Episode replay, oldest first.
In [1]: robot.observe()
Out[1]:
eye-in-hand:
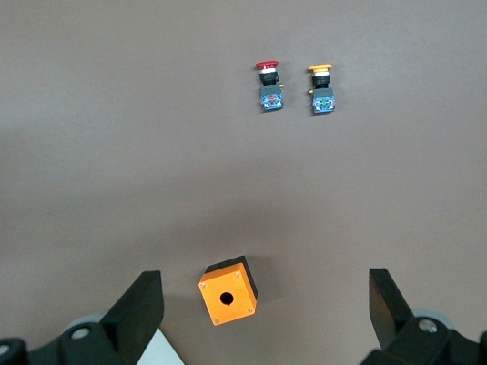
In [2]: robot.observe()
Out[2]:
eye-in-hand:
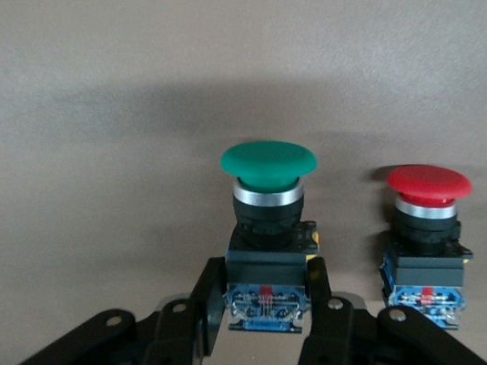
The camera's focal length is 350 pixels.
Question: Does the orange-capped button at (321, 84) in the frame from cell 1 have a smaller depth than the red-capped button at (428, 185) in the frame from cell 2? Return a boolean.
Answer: False

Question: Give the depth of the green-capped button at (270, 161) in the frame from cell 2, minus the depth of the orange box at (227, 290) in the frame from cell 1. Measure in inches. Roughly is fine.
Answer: -17

